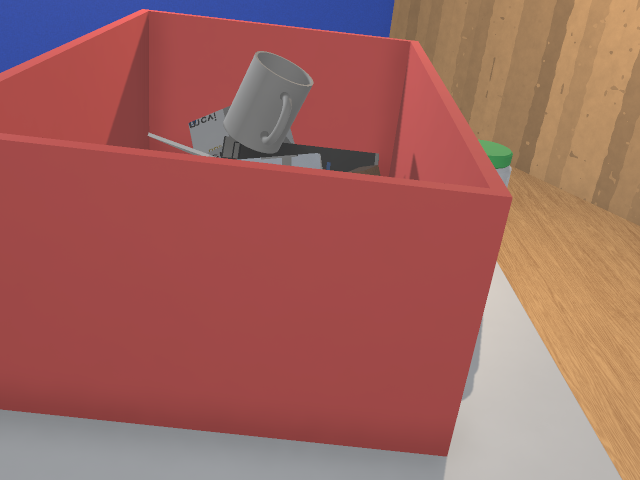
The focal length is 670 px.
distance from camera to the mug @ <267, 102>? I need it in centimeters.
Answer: I'd say 77 cm.
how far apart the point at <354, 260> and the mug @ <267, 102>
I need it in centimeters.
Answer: Best guess: 37 cm.
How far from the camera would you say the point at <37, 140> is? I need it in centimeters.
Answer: Estimated at 42 cm.
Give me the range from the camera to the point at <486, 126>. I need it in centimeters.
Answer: Depth: 413 cm.
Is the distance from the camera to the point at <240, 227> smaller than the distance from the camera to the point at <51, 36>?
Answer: yep
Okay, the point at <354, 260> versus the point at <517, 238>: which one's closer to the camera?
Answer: the point at <354, 260>
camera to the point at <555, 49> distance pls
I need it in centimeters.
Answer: Maybe 362 cm.
